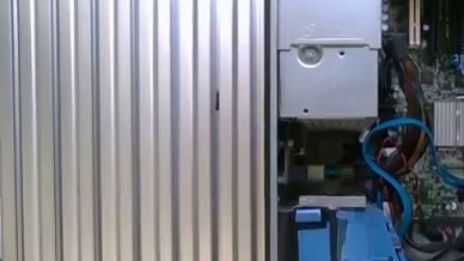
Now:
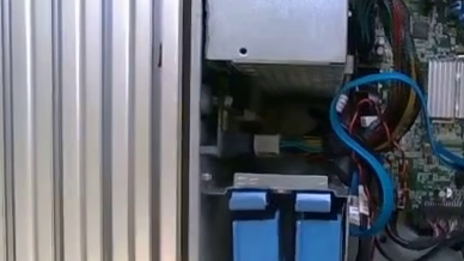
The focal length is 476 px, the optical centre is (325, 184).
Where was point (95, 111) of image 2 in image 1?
[166, 148]
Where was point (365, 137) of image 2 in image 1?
[387, 164]
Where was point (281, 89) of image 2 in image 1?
[322, 129]
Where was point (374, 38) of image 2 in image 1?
[390, 85]
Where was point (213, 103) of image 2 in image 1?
[280, 146]
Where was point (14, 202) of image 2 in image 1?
[103, 222]
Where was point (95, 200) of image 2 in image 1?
[167, 219]
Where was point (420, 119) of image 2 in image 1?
[429, 148]
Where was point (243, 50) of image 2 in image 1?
[305, 110]
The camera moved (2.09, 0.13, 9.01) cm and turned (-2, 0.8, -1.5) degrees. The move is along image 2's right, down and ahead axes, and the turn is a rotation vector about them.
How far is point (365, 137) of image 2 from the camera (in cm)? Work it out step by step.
Same point in image 1: (387, 164)
Lens distortion: small
With the camera's turn undone = (387, 164) rotated by (2, -0.8, 1.5) degrees = (381, 149)
Shift in x = 381 − 365 = 16 px
Pixels from centre = 381 − 325 = 56 px
Depth = (focal length × move right − pixels from centre × move ahead) / shift = (476 × 2.09 − 56 × 9.01) / 16 = (994.84 − 504.56) / 16 = 490.28 / 16 = 30.6 cm
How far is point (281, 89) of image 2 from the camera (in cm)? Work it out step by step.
Same point in image 1: (322, 129)
Lens distortion: small
With the camera's turn undone = (322, 129) rotated by (2, -0.8, 1.5) degrees = (317, 112)
Shift in x = 317 − 281 = 36 px
Pixels from centre = 317 − 325 = -8 px
Depth = (focal length × move right − pixels from centre × move ahead) / shift = (476 × 2.09 − (-8) × 9.01) / 36 = (994.84 − (-72.08)) / 36 = 1066.92 / 36 = 29.6 cm
